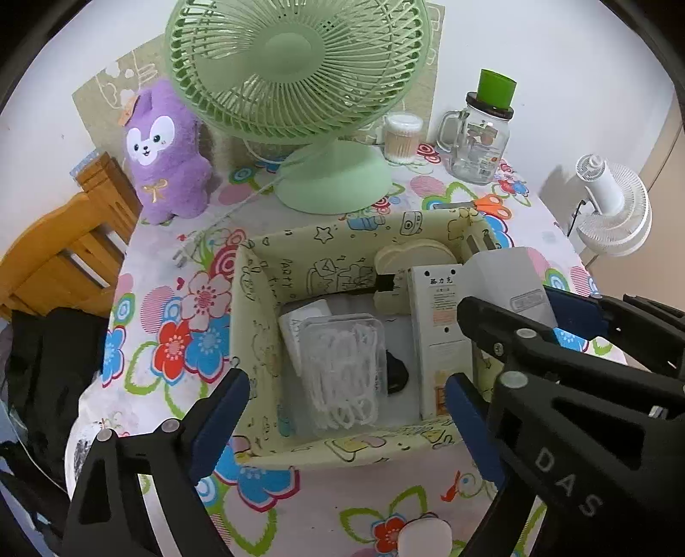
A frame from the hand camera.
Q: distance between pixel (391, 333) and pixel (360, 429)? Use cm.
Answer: Approx. 9.6 centimetres
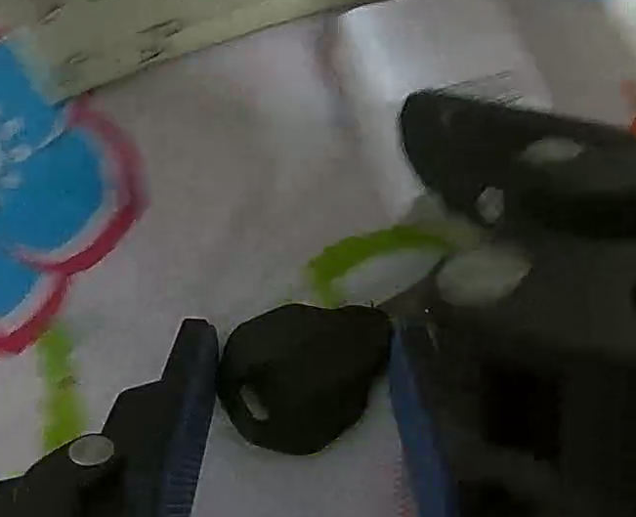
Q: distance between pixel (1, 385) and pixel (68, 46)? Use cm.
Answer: Approx. 7.8 centimetres
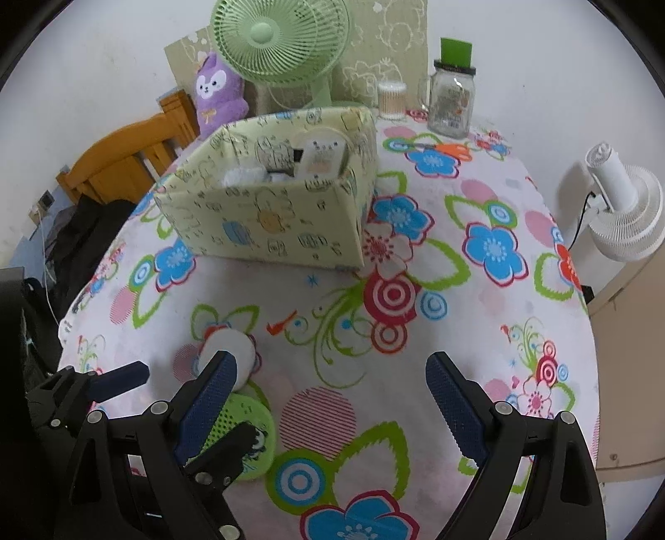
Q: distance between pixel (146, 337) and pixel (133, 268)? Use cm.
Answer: Approx. 13.0 centimetres
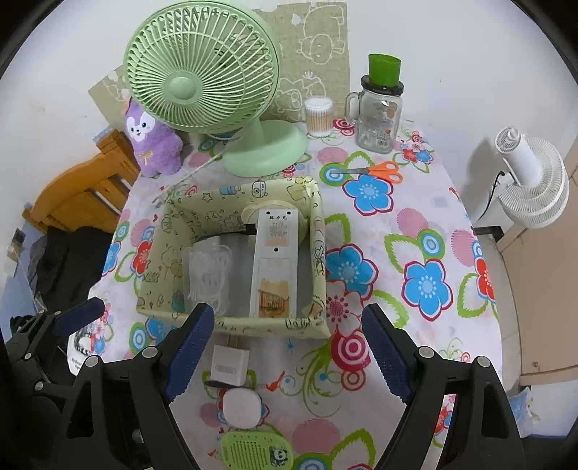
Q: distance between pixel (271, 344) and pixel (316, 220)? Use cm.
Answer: Approx. 15.9 centimetres
